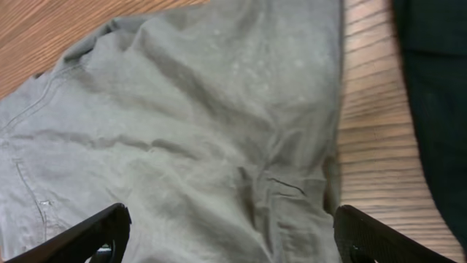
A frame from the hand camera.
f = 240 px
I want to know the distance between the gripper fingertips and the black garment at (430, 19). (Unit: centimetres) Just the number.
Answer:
15.1
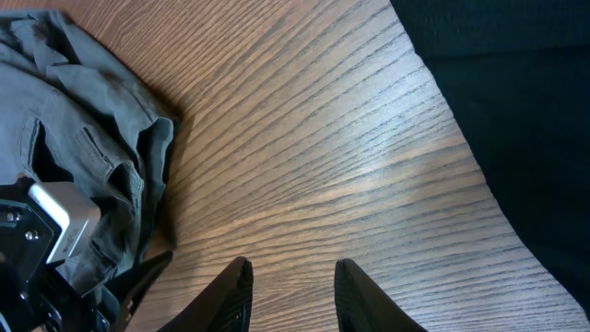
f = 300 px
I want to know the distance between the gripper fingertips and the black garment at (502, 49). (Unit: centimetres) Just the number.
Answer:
13.5
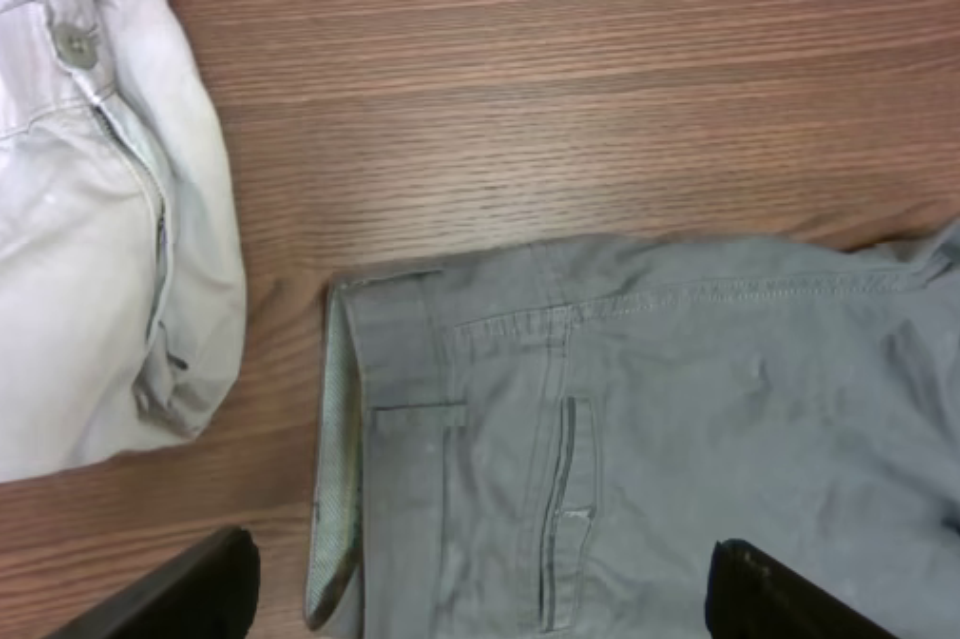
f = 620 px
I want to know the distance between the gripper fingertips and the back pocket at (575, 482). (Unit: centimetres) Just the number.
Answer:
28.1
